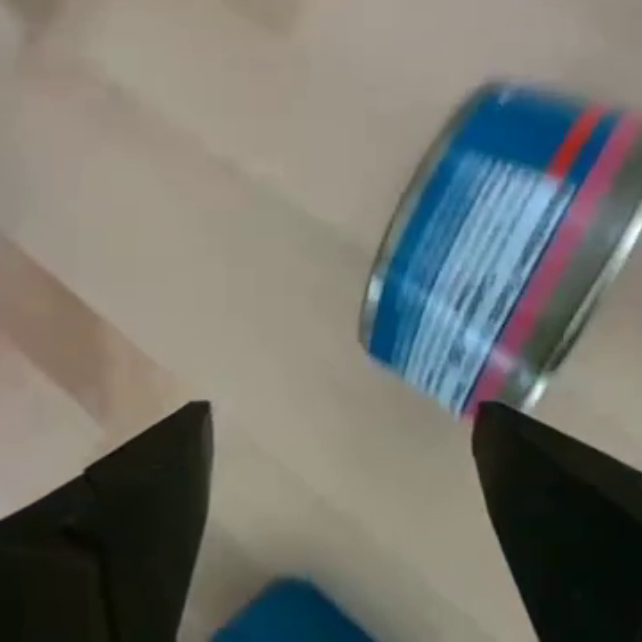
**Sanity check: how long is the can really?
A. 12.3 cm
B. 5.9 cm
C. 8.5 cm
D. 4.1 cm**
C. 8.5 cm

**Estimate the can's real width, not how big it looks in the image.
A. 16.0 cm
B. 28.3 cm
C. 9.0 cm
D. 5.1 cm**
D. 5.1 cm

